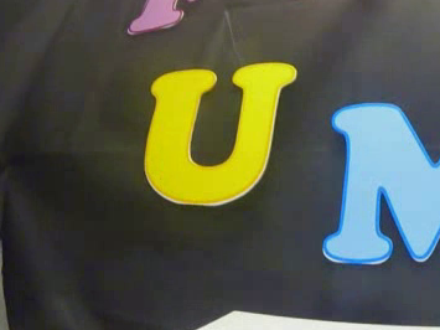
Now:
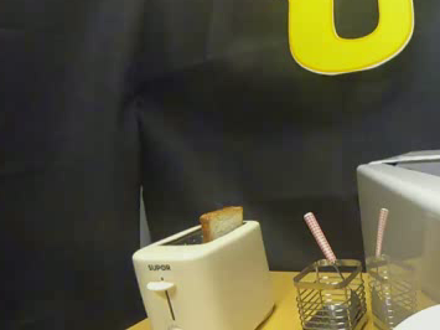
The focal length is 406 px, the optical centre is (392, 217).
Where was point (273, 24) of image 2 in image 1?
[137, 125]
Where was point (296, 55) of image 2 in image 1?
[148, 171]
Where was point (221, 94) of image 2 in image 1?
[75, 192]
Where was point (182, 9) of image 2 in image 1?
[69, 81]
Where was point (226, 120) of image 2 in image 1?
[75, 221]
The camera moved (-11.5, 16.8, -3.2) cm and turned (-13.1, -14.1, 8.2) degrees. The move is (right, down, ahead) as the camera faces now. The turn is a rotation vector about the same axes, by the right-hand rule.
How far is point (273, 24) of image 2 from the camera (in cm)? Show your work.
In image 1: (137, 125)
Lens distortion: too large to triangulate
Depth by eye ≈ 75.5 cm
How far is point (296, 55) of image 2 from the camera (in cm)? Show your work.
In image 1: (148, 171)
Lens distortion: too large to triangulate
Depth by eye ≈ 74.9 cm
